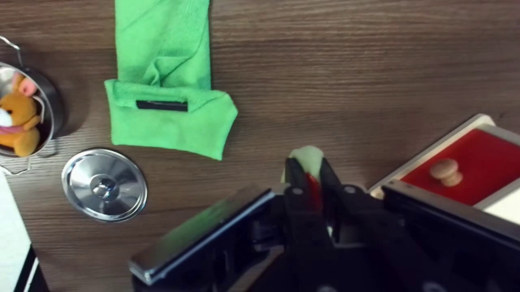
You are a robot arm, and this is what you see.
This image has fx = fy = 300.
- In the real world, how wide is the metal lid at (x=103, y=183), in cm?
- 9.9 cm.
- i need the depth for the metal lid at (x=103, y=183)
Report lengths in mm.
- 349 mm.
